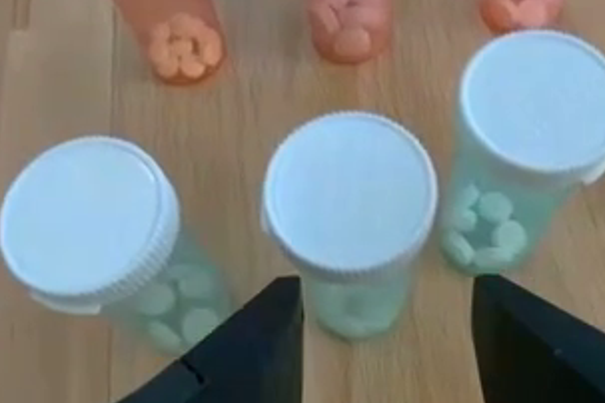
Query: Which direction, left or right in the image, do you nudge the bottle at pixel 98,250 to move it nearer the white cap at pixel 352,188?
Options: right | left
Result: right
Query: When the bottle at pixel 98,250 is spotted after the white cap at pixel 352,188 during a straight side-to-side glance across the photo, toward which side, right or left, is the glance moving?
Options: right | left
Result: left
